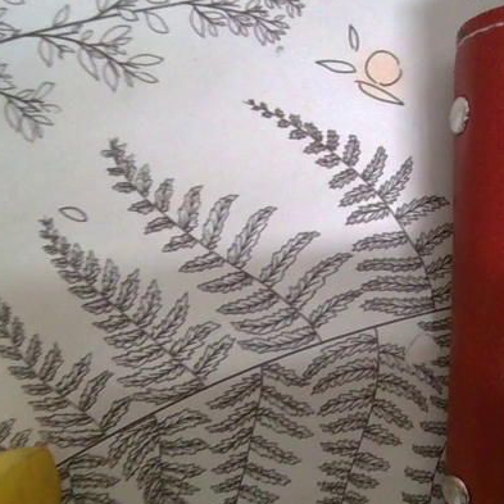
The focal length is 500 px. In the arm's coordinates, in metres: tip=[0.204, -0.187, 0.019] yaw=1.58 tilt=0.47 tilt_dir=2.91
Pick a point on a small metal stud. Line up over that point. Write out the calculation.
Small metal stud: pixel (454, 491)
Going straight down, the gripper lands at: (300, 453)
Offset right in the picture ≈ 0.030 m
Offset up in the picture ≈ -0.007 m
Picture right, in the arm's axes = (cos(yaw), sin(yaw)) = (cos(1.58), sin(1.58)) = (-0.009, 1.000)
Picture up, in the arm's axes = (-sin(yaw), cos(yaw)) = (-1.000, -0.009)
Move = offset right × picture right + offset up × picture up = 0.030 × (-0.009, 1.000) + (-0.007) × (-1.000, -0.009) = (0.007, 0.030) m
Target = tip + move = (0.204, -0.187) + (0.007, 0.030) = (0.211, -0.157) m
Length of the move = √(0.007² + 0.030²) = 0.031 m
Lined up before moving (within 0.02 m)? 0.031 ≥ 0.02, so no
